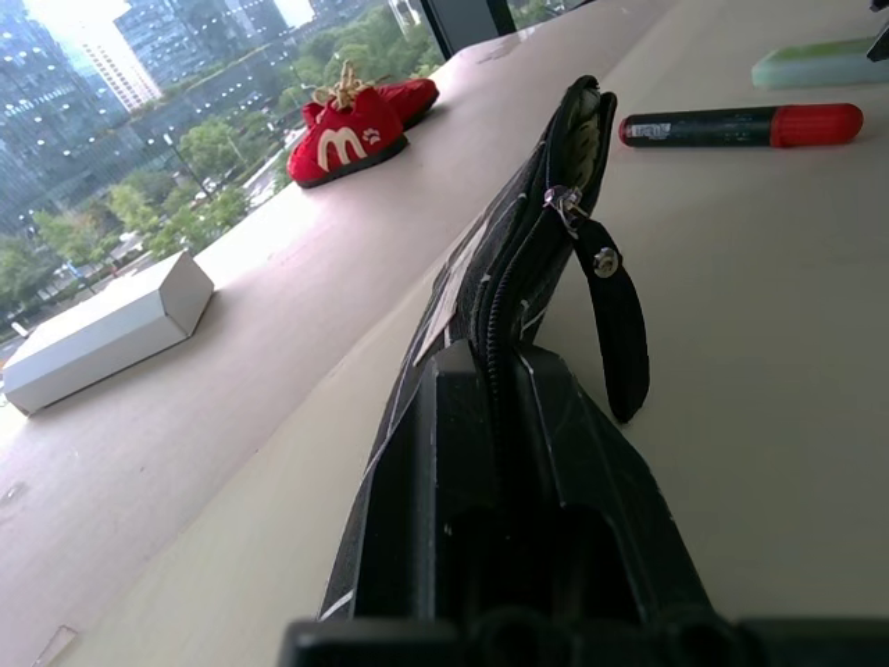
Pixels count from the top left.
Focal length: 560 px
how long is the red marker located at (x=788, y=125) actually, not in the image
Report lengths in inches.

4.3 inches, roughly.

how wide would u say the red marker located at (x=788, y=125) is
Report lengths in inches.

Close to 0.6 inches.

